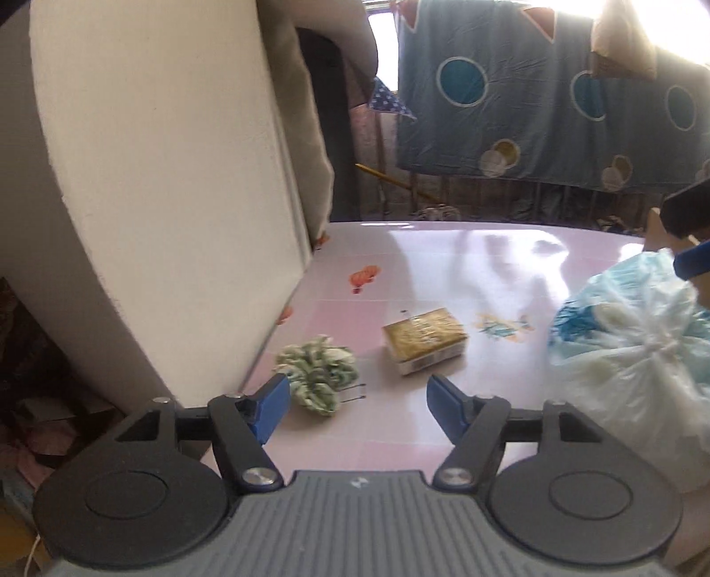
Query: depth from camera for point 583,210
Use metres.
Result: 1.292 meters
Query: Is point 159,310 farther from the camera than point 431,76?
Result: nope
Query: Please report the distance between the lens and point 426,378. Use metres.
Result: 0.321 meters
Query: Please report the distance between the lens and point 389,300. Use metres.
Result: 0.428 meters
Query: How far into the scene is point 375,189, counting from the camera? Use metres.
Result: 1.526 meters
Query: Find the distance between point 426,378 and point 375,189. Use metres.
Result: 1.355 meters
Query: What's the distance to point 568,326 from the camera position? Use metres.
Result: 0.294 meters
